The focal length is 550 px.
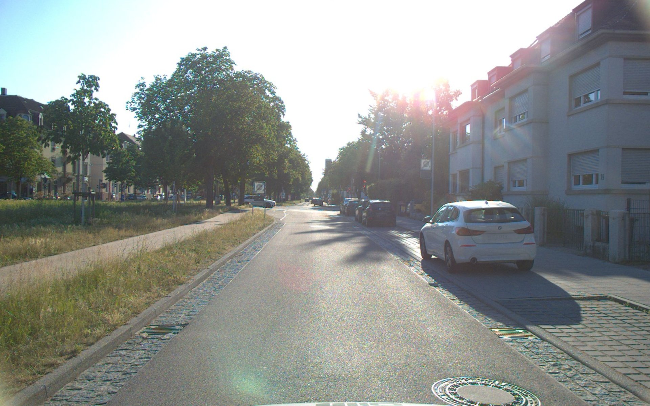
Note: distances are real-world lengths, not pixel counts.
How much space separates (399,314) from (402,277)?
3412 mm

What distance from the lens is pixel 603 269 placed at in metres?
11.4

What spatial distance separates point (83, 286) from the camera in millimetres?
7623

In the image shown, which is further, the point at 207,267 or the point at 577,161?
the point at 577,161

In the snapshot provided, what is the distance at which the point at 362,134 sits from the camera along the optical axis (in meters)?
67.4

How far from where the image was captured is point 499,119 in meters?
31.3

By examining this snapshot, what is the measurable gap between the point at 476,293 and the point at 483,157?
25.0 meters

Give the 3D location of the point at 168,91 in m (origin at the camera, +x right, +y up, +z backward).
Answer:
(-12.35, 7.85, -41.67)

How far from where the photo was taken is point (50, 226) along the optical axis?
15.5 m

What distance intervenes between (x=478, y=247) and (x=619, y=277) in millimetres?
2591

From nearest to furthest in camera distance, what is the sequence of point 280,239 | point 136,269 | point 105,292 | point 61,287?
1. point 61,287
2. point 105,292
3. point 136,269
4. point 280,239

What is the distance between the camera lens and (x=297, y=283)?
9.63 metres

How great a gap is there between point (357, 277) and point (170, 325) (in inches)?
180

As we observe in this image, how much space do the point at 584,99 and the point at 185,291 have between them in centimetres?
2037

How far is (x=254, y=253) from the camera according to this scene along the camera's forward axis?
14.4 m

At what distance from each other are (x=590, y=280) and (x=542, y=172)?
15.1m

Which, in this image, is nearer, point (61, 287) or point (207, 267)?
point (61, 287)

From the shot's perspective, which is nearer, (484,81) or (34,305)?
(34,305)

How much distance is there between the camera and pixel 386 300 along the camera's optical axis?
8.11 metres

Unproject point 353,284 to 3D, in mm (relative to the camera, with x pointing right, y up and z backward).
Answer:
(404, -1406, -9511)

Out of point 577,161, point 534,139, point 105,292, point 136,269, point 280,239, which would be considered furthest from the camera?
point 534,139

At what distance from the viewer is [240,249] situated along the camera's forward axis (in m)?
15.5

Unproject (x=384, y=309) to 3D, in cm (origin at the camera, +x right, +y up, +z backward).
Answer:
(74, -145, -754)
